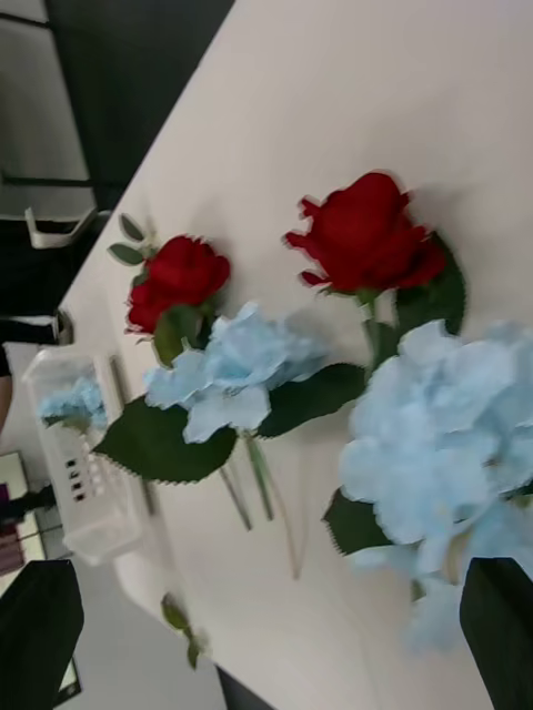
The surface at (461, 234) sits 25.3 cm from the camera.
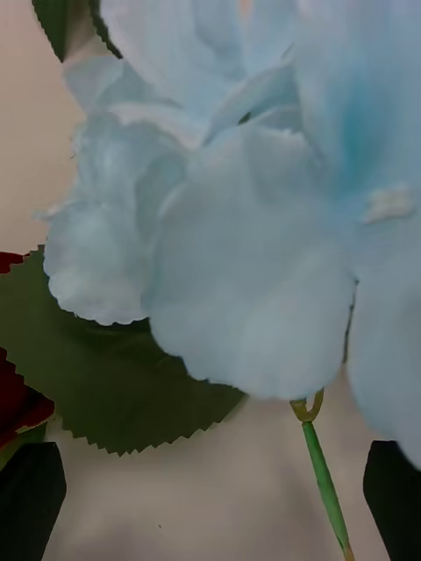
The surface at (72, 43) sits 15.3 cm from the camera.
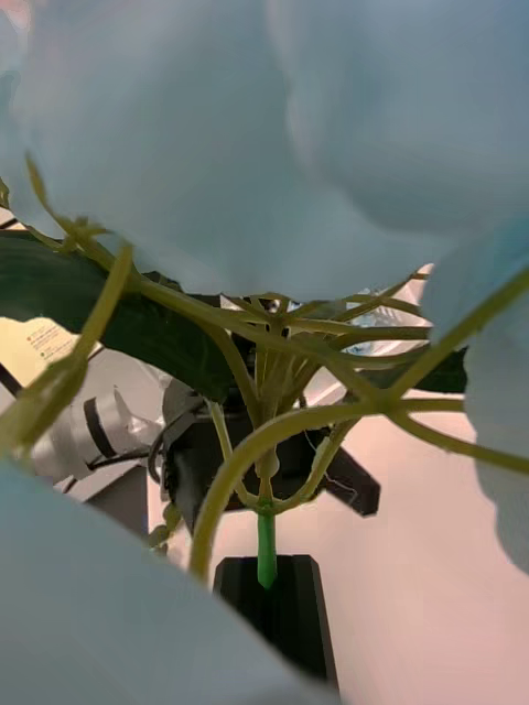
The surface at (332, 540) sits 48.1 cm from the camera.
